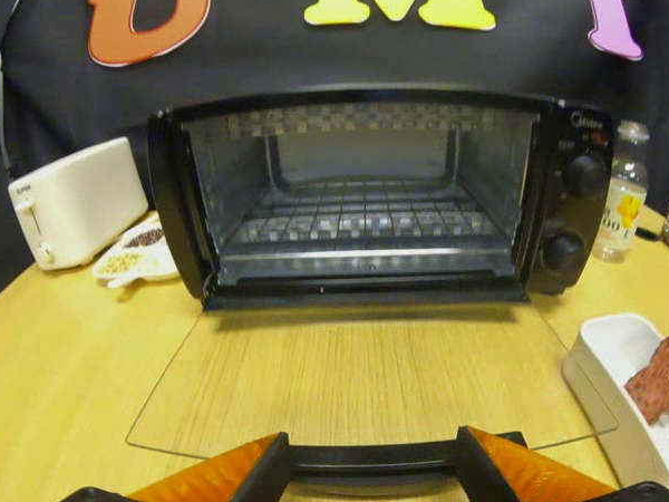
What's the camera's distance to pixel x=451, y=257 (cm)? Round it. 27 centimeters
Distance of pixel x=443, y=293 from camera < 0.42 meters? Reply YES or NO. YES
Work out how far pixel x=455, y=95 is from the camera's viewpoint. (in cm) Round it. 19 centimeters
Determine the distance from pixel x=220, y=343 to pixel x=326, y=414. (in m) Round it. 0.11 meters
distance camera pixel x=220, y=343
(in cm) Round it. 26 centimeters
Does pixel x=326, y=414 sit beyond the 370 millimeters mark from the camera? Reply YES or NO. NO
